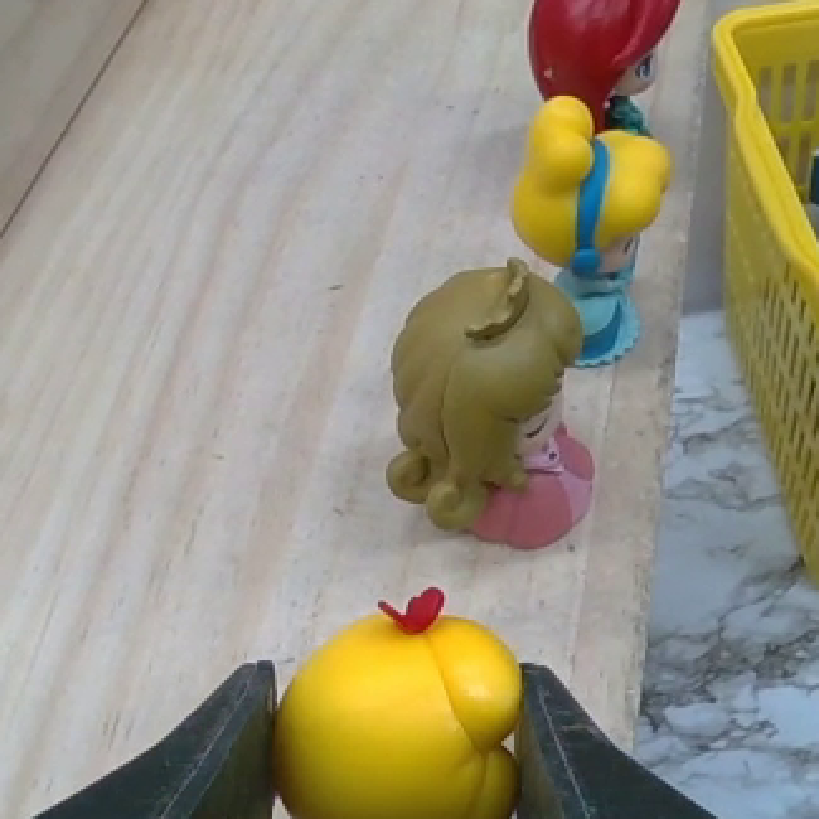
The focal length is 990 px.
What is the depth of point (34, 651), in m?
0.202
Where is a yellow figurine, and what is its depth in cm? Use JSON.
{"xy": [396, 719], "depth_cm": 12.8}
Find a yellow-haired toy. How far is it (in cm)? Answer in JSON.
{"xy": [588, 195], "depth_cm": 19.2}
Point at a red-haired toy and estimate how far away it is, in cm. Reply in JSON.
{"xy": [603, 6], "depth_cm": 22.3}
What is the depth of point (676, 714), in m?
0.629
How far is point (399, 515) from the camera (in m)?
0.211
